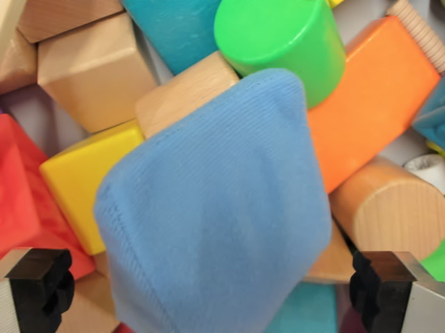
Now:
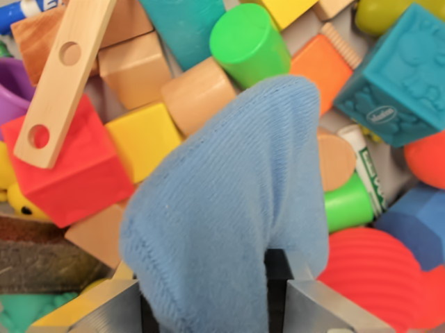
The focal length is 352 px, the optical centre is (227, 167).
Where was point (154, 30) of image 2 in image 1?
[124, 10]
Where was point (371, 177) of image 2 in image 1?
out of view
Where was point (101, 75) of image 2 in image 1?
[40, 82]
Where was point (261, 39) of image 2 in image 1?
[306, 20]
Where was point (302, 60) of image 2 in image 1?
[361, 56]
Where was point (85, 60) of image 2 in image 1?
out of view
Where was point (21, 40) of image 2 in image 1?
out of view
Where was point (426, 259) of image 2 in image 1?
out of view
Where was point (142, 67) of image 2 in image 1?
[106, 70]
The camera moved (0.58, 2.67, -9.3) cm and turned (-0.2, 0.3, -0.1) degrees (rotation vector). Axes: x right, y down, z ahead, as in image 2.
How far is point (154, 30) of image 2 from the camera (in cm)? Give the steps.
Match in image 1: (124, 10)
Lens distortion: small
Without the rotation = (124, 10) rotated by (0.2, -0.3, 0.1) degrees = (122, 8)
Parallax in x = 122 - 154 = -32 px
Pixels from centre = 122 - 227 = -105 px
Depth = (focal length * move right - pixels from centre * move ahead) / parallax = (352 * 0.58 - (-105) * (-9.3)) / (-32) = (204.16 - 976.5) / (-32) = -772.34 / (-32) = 24.1 cm
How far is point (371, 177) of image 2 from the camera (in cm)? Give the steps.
Match in image 1: out of view, so can't triangulate
Estimated depth ≈ 28.0 cm
